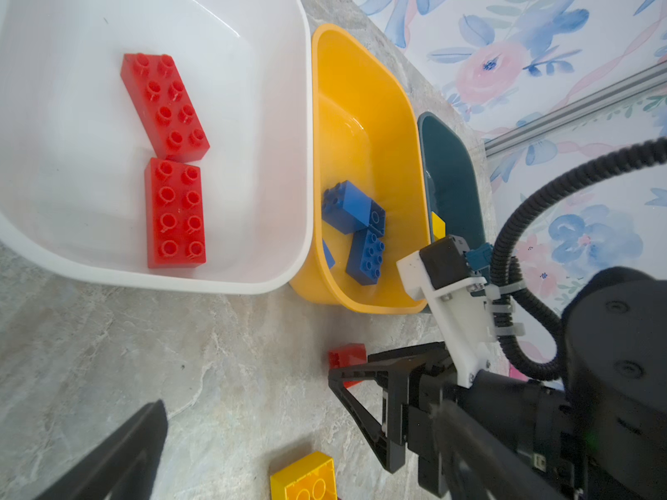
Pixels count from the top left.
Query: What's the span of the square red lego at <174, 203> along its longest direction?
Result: Somewhere around 6.3cm.
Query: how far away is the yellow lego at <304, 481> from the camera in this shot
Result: Estimated at 20.5cm.
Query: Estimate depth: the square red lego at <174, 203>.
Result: 18.1cm.
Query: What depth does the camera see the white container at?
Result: 16.1cm from the camera.
